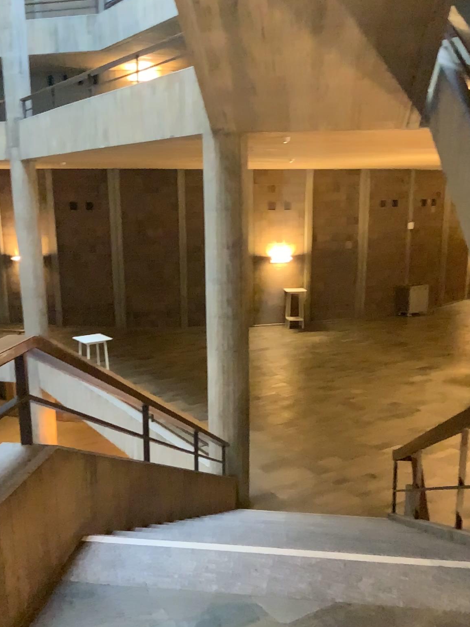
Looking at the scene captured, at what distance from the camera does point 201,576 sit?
8.31ft

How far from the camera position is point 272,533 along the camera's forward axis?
12.0ft

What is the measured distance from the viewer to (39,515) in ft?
7.90

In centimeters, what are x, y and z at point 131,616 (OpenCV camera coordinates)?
(-37, 108, 230)

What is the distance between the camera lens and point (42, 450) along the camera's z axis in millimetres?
2544

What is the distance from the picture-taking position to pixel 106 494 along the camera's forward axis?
3.16m

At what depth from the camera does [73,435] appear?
3180mm

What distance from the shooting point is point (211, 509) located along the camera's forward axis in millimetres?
4711

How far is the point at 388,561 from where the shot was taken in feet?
8.69

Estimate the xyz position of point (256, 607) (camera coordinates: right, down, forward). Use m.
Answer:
(0.08, 1.08, 2.35)

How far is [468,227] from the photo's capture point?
4334 mm
